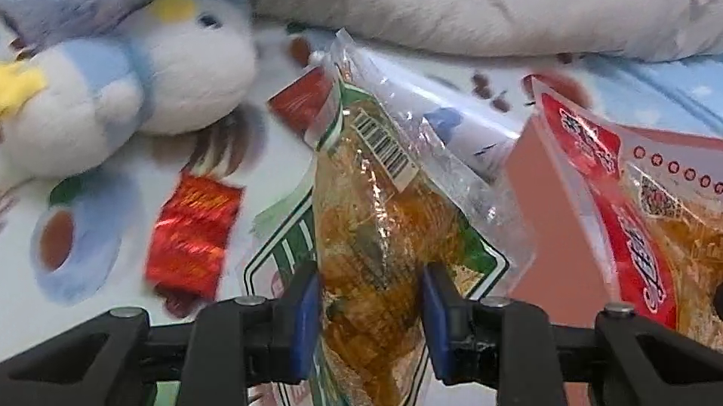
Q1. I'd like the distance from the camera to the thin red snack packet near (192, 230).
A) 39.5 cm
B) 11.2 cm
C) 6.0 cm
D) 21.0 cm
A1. A

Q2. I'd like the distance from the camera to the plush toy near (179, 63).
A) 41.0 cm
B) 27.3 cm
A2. A

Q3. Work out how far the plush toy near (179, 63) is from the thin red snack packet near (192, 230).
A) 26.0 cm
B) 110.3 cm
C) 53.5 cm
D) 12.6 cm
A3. D

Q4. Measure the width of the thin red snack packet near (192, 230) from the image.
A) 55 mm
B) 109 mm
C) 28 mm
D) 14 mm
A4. A

